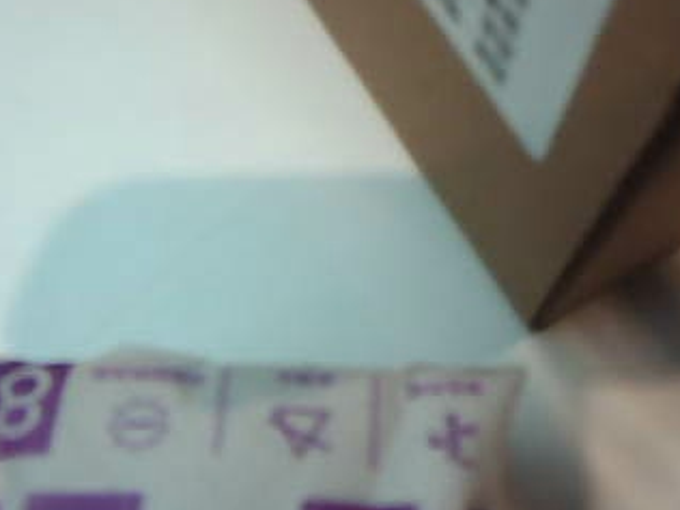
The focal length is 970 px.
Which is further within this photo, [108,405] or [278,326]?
[278,326]

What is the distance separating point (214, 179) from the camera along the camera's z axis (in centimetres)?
12.5

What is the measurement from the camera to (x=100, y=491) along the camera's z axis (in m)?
0.075

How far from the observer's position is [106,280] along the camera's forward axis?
0.121 metres

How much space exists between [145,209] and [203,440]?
5.4 centimetres

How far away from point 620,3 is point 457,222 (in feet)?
0.203

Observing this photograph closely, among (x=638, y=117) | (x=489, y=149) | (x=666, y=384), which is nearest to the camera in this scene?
(x=638, y=117)

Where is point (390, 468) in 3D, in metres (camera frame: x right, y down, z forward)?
(0.004, 0.016, 0.075)

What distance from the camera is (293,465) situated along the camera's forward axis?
0.075m

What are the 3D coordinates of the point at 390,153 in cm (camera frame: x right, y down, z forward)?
(0.7, -1.3, 12.6)

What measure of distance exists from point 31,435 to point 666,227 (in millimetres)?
63

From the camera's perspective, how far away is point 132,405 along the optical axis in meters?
0.076

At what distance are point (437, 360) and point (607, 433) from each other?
21mm

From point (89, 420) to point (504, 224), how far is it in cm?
4.8

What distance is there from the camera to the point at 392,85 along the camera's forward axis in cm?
11.5

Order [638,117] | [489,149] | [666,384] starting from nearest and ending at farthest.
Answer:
1. [638,117]
2. [489,149]
3. [666,384]

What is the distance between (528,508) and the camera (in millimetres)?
113

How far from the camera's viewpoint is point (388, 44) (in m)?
0.108

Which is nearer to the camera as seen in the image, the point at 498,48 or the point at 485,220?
the point at 498,48

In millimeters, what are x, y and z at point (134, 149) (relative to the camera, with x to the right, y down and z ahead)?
(-27, -14, 126)

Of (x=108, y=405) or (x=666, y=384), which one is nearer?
(x=108, y=405)

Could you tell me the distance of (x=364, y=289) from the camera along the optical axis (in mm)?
121

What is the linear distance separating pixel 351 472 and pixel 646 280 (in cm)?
6.0
